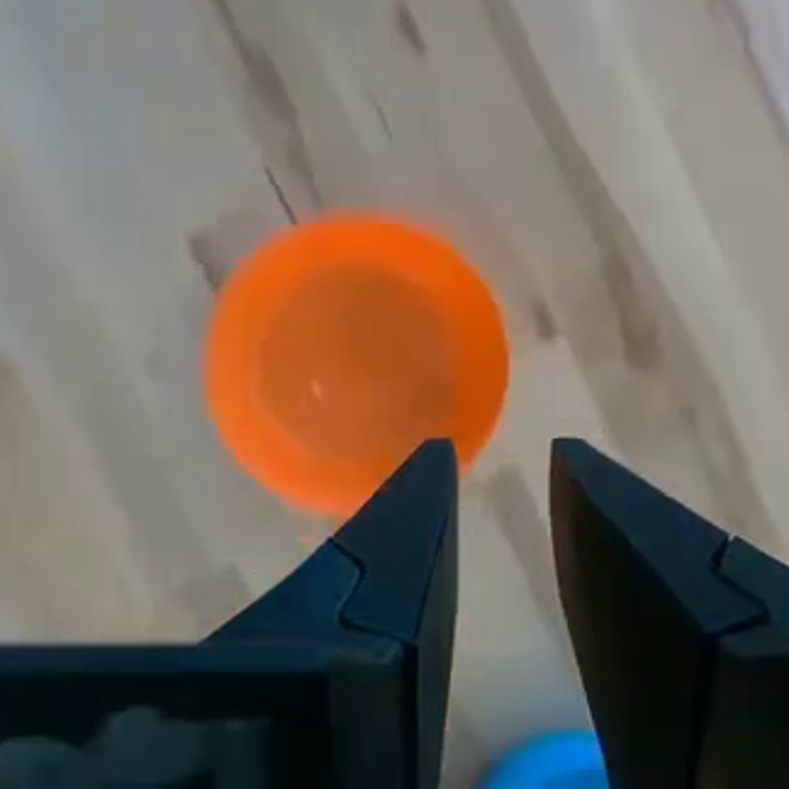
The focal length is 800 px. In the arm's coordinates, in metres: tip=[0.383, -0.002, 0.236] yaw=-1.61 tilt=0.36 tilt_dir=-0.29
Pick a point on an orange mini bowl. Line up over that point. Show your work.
Orange mini bowl: pixel (356, 371)
Spot straight below the gripper: (421, 384)
Gap right in the image ≈ -0.028 m
Gap up in the image ≈ 0.006 m
Image right, in the arm's axes = (cos(yaw), sin(yaw)) = (cos(-1.61), sin(-1.61)) = (-0.039, -0.999)
Image up, in the arm's axes = (-sin(yaw), cos(yaw)) = (0.999, -0.039)
Move = gap right × image right + gap up × image up = -0.028 × (-0.039, -0.999) + 0.006 × (0.999, -0.039) = (0.007, 0.028) m
Target = tip + move = (0.383, -0.002) + (0.007, 0.028) = (0.390, 0.026) m
Length of the move = √(0.007² + 0.028²) = 0.029 m
Lined up to begin with (within 0.02 m)? 0.029 ≥ 0.02, so no
